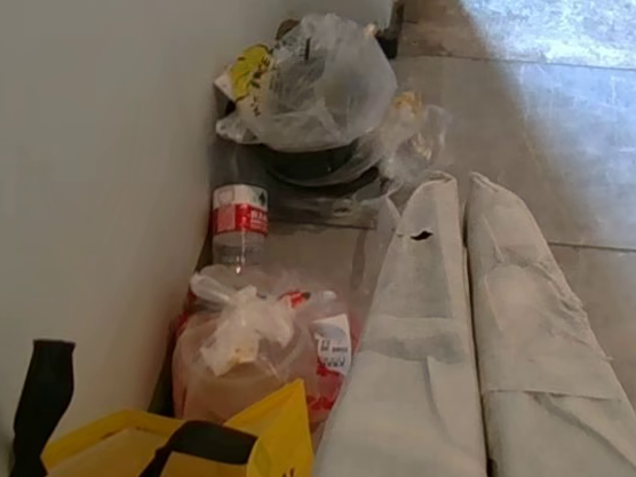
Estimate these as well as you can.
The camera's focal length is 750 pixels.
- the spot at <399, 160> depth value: 93.9 cm
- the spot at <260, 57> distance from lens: 89.6 cm
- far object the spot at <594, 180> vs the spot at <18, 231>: the spot at <594, 180>
